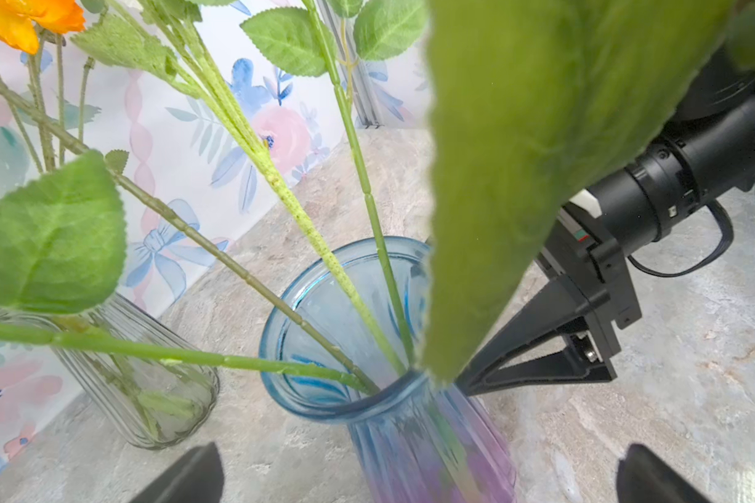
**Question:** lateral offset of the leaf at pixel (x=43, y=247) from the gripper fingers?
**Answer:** Something like 9.4 cm to the left.

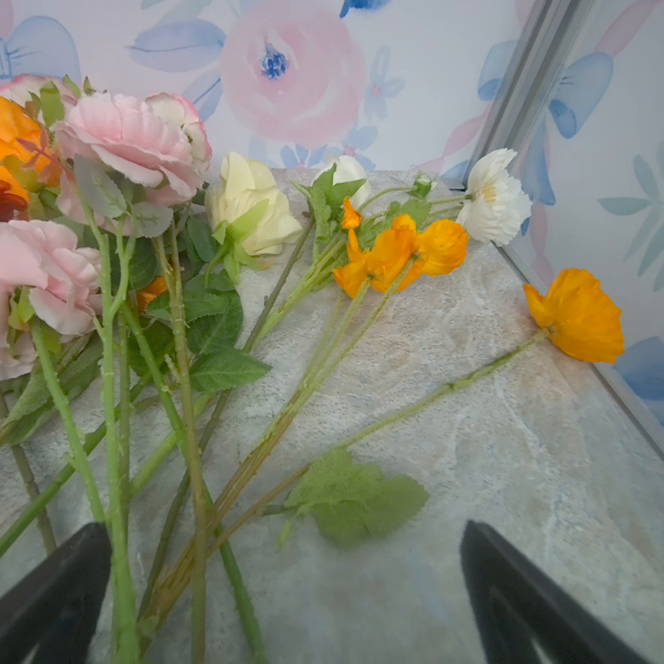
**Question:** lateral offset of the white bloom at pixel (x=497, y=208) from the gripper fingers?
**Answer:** Something like 16.6 cm to the right.

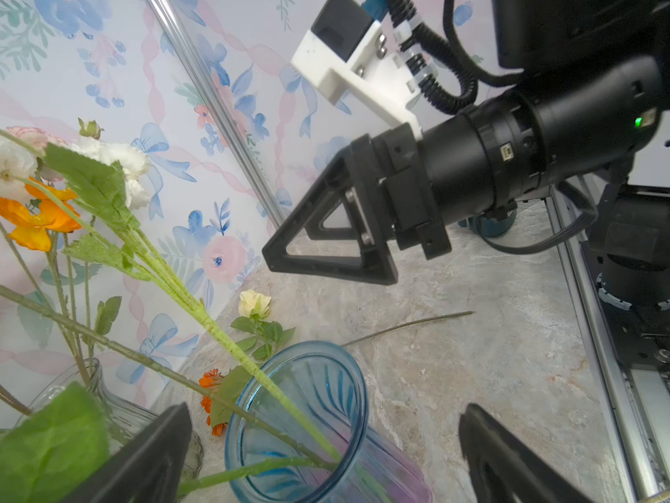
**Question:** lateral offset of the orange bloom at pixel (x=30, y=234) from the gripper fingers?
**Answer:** Something like 29.4 cm to the left.

